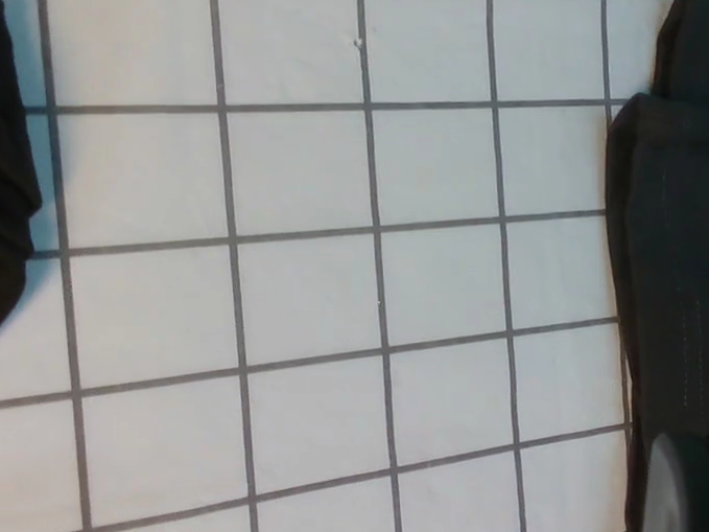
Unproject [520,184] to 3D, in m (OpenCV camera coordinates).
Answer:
(0.057, -0.028, 0.318)

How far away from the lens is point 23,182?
0.24 meters

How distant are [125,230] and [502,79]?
13.5 centimetres

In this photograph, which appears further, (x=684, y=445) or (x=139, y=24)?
(x=139, y=24)

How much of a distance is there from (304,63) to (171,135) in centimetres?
4.6

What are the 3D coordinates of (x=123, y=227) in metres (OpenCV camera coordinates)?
(-0.064, -0.011, 0.269)

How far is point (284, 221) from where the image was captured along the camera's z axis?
0.939ft

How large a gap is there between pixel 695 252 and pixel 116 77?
20.8 cm

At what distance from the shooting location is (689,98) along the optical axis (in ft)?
1.12

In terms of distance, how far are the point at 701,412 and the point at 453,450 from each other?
0.10 meters

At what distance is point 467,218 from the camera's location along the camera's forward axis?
31.0 cm

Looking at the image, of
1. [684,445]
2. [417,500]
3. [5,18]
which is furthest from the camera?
[417,500]

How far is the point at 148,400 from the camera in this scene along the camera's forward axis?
0.27m

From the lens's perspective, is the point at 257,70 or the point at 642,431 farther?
the point at 642,431

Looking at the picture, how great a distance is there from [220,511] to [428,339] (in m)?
0.08

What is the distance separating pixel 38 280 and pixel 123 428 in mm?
47

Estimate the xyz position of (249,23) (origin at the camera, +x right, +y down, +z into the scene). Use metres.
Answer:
(-0.031, -0.071, 0.280)

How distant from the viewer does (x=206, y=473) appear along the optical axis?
0.918ft

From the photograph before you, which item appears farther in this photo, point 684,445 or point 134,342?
point 134,342

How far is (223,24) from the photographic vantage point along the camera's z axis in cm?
27.7

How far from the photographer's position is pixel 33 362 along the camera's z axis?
262 millimetres

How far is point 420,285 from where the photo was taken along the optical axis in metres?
0.30

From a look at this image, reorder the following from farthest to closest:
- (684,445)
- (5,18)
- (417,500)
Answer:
(417,500) > (5,18) > (684,445)
